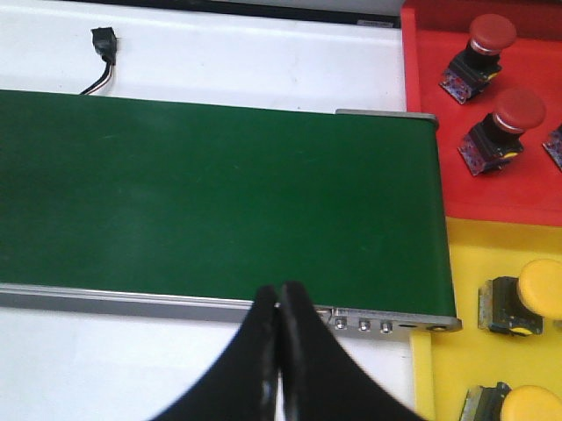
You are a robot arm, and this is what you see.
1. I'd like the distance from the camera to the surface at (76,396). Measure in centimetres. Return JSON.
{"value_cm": 30.5}
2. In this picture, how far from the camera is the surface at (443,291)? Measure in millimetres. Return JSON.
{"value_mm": 272}
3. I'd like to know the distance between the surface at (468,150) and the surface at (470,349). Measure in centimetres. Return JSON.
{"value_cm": 16.8}
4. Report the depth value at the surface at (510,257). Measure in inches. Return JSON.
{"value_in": 13.9}
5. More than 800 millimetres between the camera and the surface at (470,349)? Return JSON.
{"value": false}
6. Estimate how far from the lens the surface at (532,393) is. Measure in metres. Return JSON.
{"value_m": 0.240}
